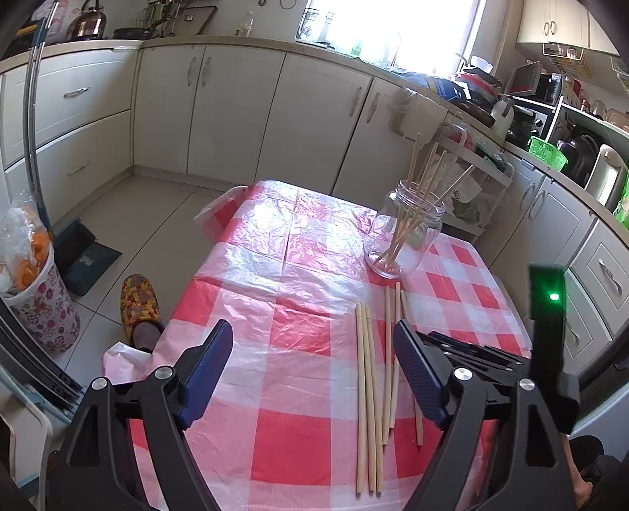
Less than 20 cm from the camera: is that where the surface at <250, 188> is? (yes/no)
No.
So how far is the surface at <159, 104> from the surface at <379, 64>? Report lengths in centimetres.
Close to 129 cm.
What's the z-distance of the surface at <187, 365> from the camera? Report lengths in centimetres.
Roughly 7 cm from the viewpoint.
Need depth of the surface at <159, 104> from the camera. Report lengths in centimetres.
Maybe 87 cm.
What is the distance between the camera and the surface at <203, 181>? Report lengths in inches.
It's about 45 in away.
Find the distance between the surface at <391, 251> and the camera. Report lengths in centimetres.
I'd estimate 30 cm.
